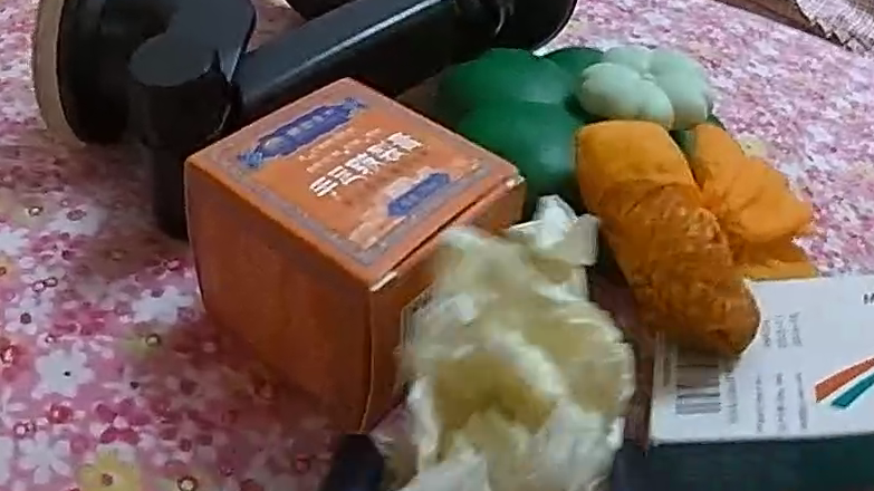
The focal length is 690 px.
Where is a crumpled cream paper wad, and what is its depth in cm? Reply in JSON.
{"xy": [510, 357], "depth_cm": 10.4}
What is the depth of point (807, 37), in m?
0.343
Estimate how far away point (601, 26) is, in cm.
28.1
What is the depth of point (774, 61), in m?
0.304
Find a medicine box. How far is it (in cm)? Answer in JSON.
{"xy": [845, 402], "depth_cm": 12.0}
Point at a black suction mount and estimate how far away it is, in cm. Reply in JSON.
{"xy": [357, 44], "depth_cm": 16.0}
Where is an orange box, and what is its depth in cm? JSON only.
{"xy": [332, 234], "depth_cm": 10.8}
